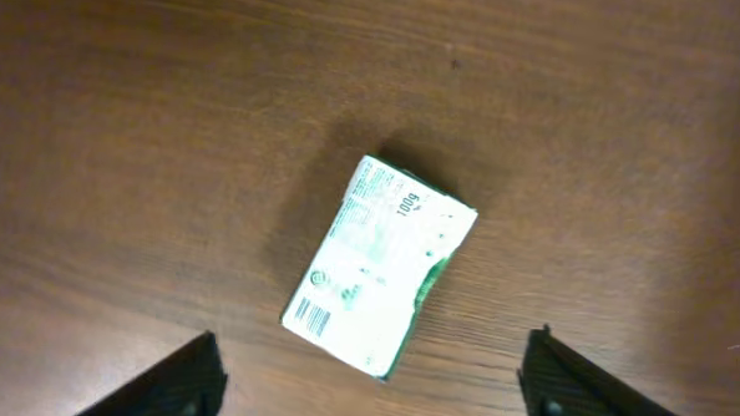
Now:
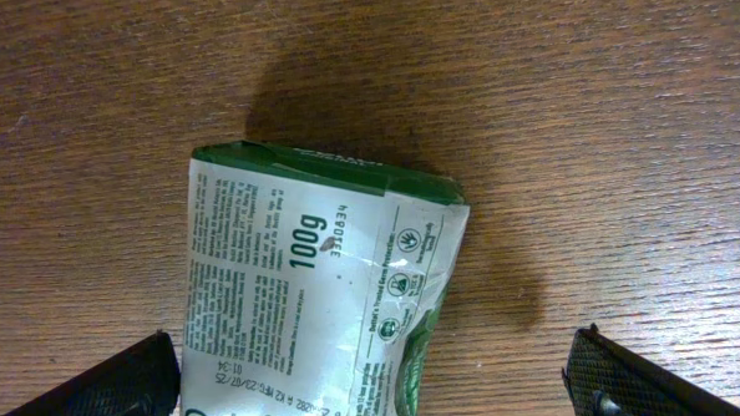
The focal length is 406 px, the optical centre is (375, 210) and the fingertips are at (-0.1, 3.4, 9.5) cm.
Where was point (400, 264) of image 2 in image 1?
[443, 226]
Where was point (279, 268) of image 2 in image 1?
[390, 212]
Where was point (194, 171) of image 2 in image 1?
[366, 160]
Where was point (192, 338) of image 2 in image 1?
[335, 233]
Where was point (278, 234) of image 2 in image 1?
[396, 198]
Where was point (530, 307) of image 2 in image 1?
[488, 287]
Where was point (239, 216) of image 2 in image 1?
[382, 184]
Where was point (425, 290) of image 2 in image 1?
[449, 243]
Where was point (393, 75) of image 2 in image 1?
[455, 153]
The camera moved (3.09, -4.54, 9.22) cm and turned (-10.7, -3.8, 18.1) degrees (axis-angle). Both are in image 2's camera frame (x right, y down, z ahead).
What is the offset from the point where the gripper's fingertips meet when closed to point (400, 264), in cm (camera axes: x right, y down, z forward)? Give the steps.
In image 1: (443, 226)
Lens distortion: small
With the camera's turn undone = (443, 226) rotated by (10.7, 3.8, -18.1) degrees = (461, 124)
Parallax in y = 124 - 264 = -140 px
Pixels from centre = 124 - 210 = -86 px
Depth = (focal length * move down - pixels from centre * move ahead) / parallax = (406 * (-4.54) - (-86) * 9.22) / (-140) = (-1843.24 - (-792.92)) / (-140) = -1050.32 / (-140) = 7.5 cm
Right of the camera = (x - centre x) * depth / focal length = (400 - 375) * 7.5 / 406 = 0.5 cm
Down from the camera = (y - centre y) * depth / focal length = (264 - 210) * 7.5 / 406 = 1.0 cm
Offset = (right, down, depth) - fingertips = (0.5, 1.0, 7.5) - (-0.1, 3.4, 9.5) = (0.6, -2.4, -2.0) cm
Between the fingers? no
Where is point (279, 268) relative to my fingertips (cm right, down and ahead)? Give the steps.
In image 1: (390, 212)
Lens distortion: small
With the camera's turn undone = (390, 212) rotated by (10.7, 3.8, -18.1) degrees = (405, 127)
Parallax in y = 127 - 268 = -141 px
Pixels from centre = 127 - 210 = -83 px
Depth = (focal length * move down - pixels from centre * move ahead) / parallax = (406 * (-4.54) - (-83) * 9.22) / (-141) = (-1843.24 - (-765.26)) / (-141) = -1077.98 / (-141) = 7.6 cm
Right of the camera = (x - centre x) * depth / focal length = (279 - 375) * 7.6 / 406 = -1.8 cm
Down from the camera = (y - centre y) * depth / focal length = (268 - 210) * 7.6 / 406 = 1.1 cm
Offset = (right, down, depth) - fingertips = (-1.8, 1.1, 7.6) - (-0.1, 3.4, 9.5) = (-1.7, -2.3, -1.9) cm
Between the fingers? no
